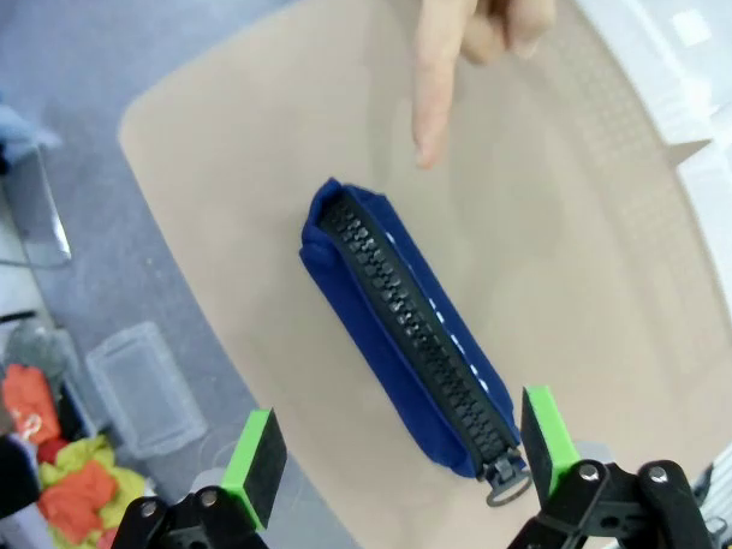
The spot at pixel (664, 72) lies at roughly 268 mm from the camera.
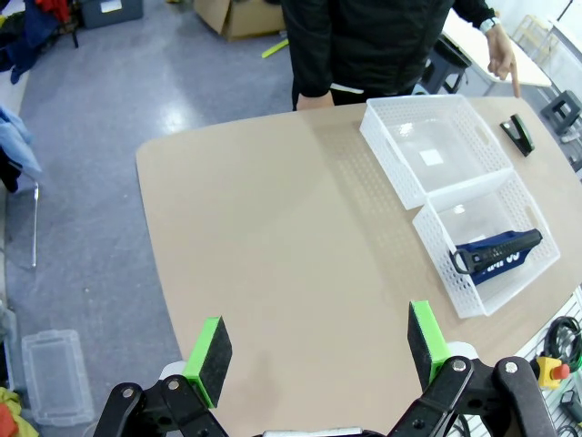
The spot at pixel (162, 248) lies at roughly 456 mm from the camera.
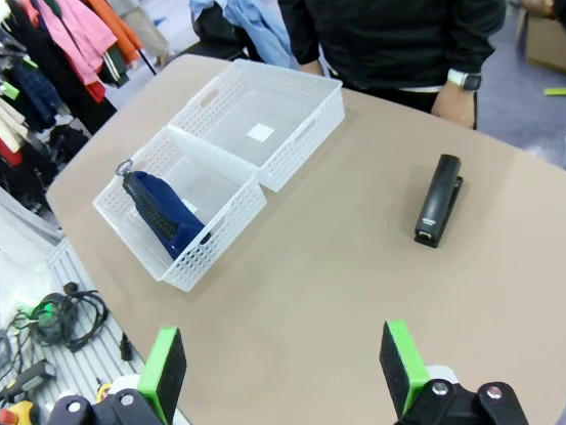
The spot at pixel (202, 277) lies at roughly 561 mm from the camera.
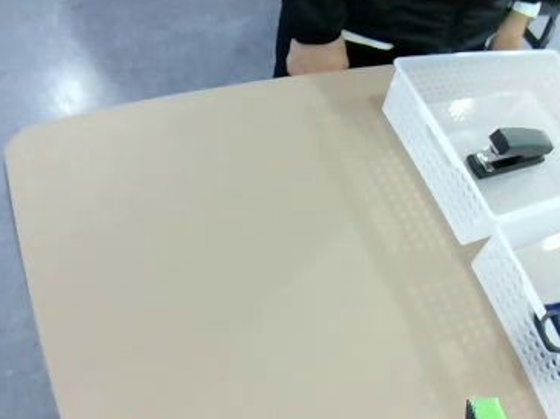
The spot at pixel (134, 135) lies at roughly 560 mm from the camera.
